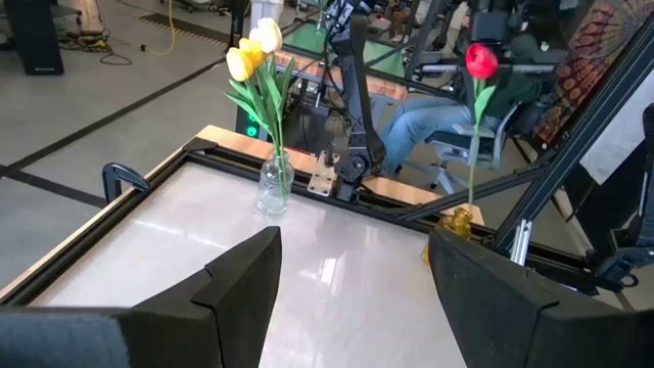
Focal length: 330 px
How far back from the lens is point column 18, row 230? 1.51 meters
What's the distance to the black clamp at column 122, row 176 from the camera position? 0.62 meters
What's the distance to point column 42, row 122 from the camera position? 2.22 meters
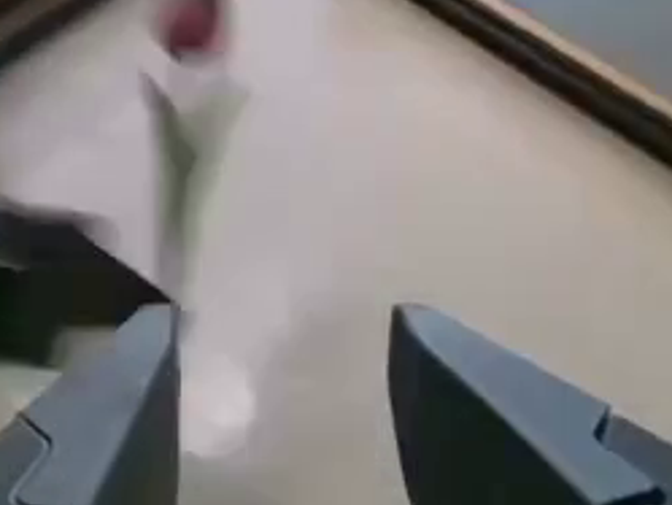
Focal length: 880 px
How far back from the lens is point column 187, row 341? 0.54 meters
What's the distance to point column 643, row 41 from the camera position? 1.79 meters
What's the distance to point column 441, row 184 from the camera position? 0.59 meters
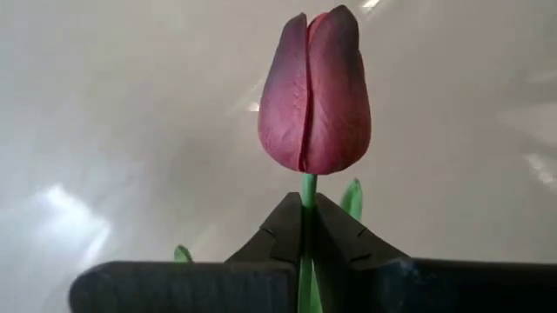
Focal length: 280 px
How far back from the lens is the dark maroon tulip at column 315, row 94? 0.08 meters
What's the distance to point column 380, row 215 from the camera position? 0.22 meters
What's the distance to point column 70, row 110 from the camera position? 0.16 meters
